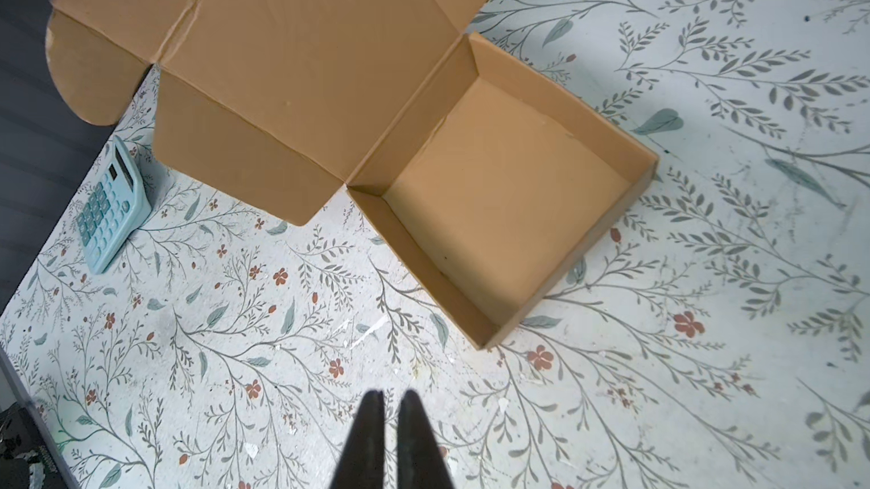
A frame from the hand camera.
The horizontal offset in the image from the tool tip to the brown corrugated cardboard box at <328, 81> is 0.045 m left.
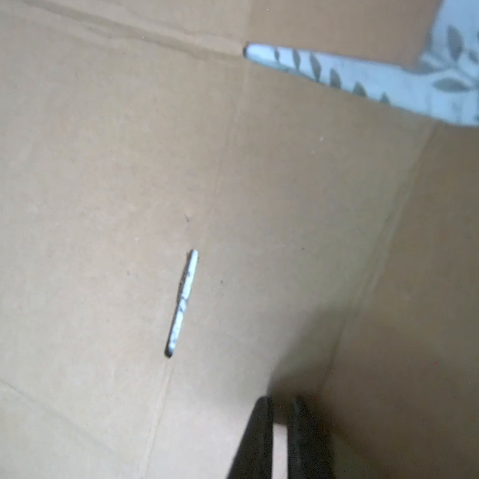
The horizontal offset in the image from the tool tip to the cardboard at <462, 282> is 0.047 m right.
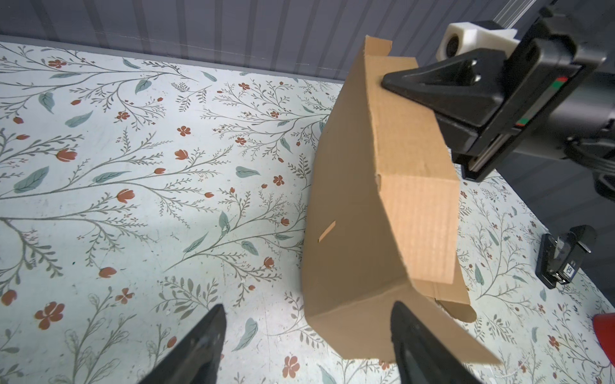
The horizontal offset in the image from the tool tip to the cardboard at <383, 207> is 0.043 m right.
